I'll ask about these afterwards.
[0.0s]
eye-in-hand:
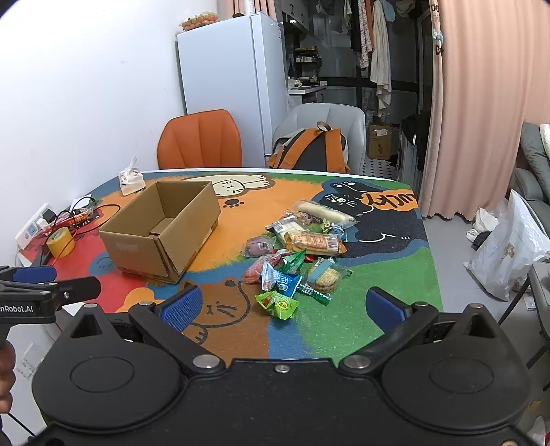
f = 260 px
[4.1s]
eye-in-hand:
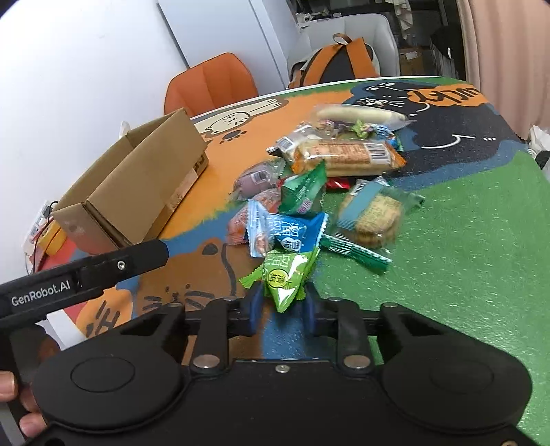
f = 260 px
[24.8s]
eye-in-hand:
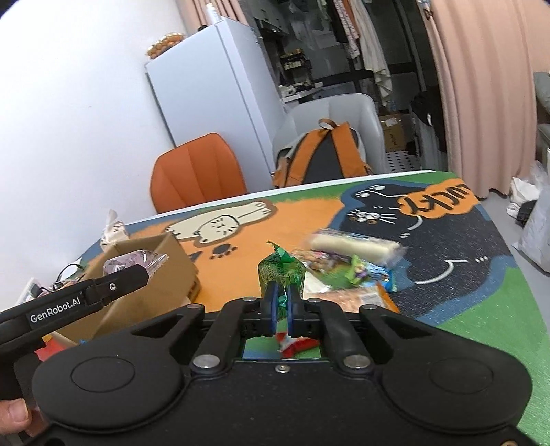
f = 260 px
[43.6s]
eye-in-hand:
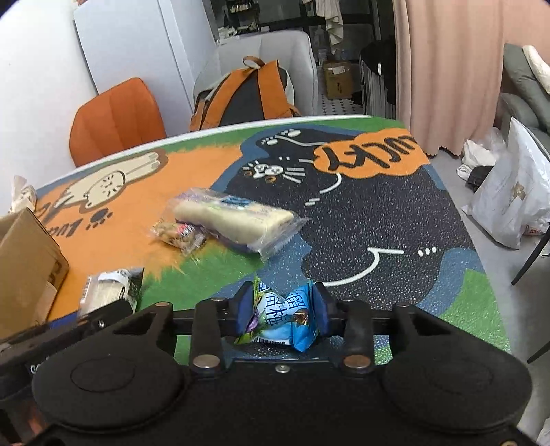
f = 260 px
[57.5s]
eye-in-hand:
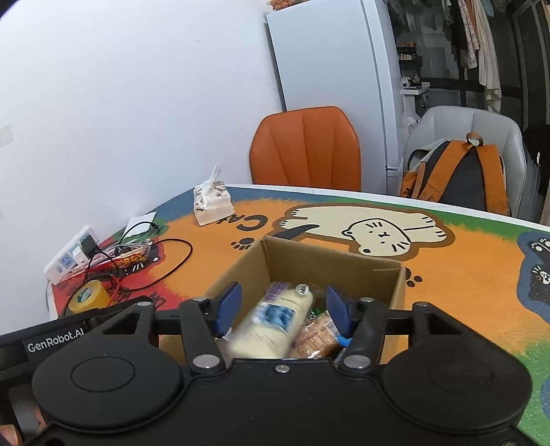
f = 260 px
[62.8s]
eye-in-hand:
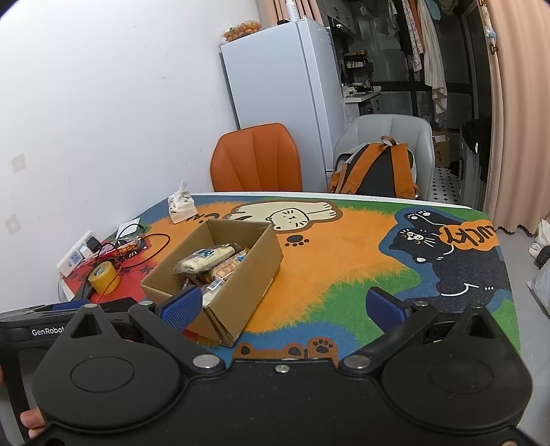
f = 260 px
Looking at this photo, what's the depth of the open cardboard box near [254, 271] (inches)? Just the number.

15.5

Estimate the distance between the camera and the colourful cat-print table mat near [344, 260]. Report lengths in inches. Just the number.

19.0

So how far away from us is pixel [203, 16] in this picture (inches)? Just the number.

41.2

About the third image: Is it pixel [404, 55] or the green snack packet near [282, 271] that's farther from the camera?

pixel [404, 55]

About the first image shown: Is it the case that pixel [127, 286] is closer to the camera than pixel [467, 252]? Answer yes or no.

yes

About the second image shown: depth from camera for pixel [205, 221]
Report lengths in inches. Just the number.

10.9

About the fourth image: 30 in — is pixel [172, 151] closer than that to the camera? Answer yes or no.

yes

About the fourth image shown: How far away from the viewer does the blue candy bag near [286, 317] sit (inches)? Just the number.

4.8

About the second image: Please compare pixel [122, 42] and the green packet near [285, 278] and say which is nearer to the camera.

green packet near [285, 278]

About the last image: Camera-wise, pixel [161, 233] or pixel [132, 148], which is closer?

pixel [161, 233]

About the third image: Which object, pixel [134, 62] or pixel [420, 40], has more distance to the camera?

pixel [420, 40]

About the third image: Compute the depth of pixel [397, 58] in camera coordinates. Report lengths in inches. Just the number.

95.0

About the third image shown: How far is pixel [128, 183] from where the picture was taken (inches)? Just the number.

41.2

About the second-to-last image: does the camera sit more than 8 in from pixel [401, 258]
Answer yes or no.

yes

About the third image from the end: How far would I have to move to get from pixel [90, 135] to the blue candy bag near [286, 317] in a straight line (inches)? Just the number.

48.4

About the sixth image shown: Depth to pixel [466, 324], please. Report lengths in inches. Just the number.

2.6

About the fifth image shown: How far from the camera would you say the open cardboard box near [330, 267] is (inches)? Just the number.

9.8

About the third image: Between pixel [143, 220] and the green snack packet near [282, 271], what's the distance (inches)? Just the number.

32.7

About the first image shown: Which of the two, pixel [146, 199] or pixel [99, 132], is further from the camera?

pixel [99, 132]

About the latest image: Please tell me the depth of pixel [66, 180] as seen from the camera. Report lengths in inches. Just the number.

26.7

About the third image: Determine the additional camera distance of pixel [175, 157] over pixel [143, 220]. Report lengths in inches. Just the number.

15.5

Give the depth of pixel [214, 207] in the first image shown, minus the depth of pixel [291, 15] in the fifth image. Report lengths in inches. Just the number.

-14.5

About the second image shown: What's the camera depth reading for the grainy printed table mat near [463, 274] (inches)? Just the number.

5.4

